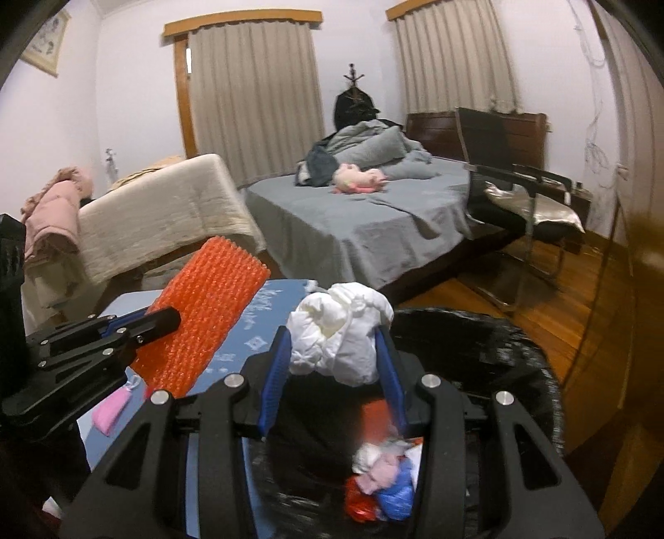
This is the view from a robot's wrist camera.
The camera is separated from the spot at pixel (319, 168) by 5.5 feet.
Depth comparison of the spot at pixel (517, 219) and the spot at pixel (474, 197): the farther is the spot at pixel (474, 197).
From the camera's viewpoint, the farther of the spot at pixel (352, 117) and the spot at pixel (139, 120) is the spot at pixel (352, 117).
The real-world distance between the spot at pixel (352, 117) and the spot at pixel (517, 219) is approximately 8.1 feet.
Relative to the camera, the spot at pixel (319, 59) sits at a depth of 7.5 feet.
